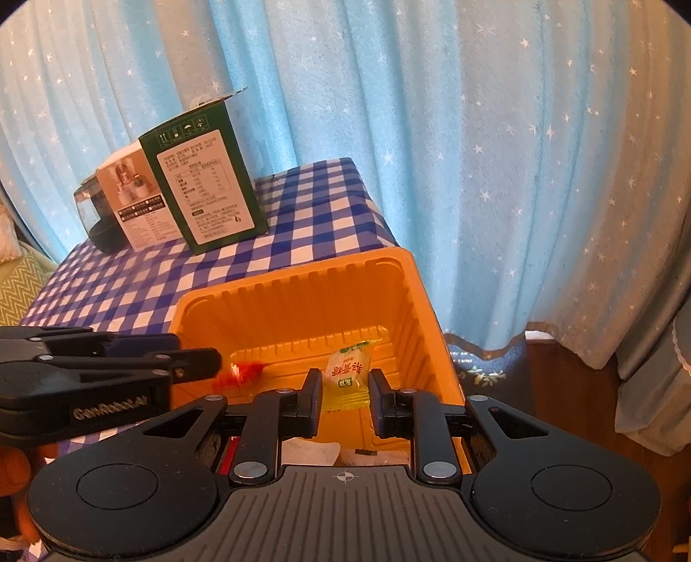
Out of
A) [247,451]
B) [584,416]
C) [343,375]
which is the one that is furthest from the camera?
[584,416]

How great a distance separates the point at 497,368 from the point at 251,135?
40.43 inches

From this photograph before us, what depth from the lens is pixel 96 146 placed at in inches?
27.05

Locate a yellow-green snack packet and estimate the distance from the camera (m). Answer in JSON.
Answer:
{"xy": [347, 374], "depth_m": 0.142}

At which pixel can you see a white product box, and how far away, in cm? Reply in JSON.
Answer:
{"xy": [133, 202], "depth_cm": 46.1}

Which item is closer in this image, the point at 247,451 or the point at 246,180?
the point at 247,451

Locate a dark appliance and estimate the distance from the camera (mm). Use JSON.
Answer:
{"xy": [93, 215], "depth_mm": 516}

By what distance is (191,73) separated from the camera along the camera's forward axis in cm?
47.7

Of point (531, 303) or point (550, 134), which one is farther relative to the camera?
point (531, 303)

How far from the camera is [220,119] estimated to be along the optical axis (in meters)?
0.332

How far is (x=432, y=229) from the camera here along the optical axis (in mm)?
770

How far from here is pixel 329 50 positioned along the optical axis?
18.76 inches

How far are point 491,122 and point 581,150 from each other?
25.8 centimetres

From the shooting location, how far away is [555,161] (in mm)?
564

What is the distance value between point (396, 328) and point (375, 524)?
0.225 metres

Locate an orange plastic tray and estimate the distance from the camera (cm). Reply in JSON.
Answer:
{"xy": [302, 281], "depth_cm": 27.3}

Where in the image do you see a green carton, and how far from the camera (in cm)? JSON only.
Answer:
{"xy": [207, 185], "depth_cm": 38.6}

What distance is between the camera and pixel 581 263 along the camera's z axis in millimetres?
790

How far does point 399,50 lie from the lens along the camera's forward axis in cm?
49.5

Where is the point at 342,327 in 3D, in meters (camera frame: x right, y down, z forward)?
(-0.002, 0.026, 0.295)

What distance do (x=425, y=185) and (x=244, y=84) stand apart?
47.4 cm

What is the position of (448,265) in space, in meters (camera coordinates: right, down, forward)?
(0.281, -0.091, 0.839)
